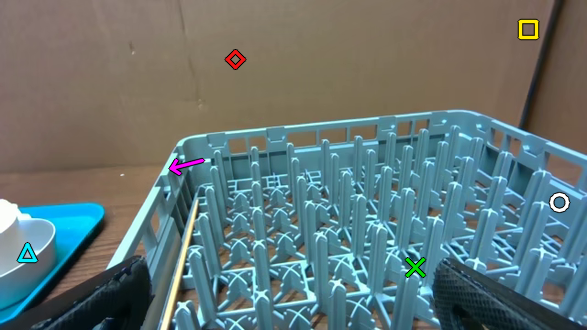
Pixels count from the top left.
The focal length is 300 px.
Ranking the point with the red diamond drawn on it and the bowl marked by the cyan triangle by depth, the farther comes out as the point with the red diamond drawn on it.
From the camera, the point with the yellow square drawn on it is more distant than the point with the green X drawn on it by 223 mm.
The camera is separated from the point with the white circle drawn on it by 308 mm.
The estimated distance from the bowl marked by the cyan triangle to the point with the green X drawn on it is 440 mm.
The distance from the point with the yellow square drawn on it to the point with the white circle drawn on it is 400 mm.
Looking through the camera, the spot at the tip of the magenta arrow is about 345 mm away.
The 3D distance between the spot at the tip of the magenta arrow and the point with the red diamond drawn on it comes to 287 mm.
